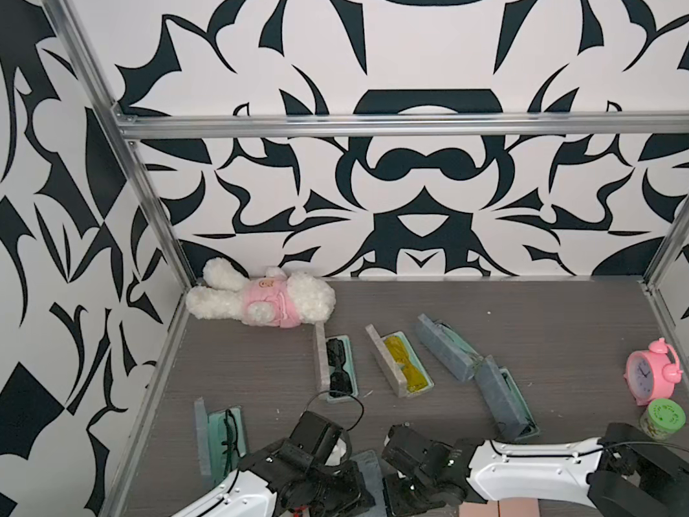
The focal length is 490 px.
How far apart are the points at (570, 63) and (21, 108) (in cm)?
89.1
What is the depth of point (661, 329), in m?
1.18
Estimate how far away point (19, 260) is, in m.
0.72
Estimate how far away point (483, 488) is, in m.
0.62
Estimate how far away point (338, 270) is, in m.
1.24
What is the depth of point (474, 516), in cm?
83.6
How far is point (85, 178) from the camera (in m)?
0.88
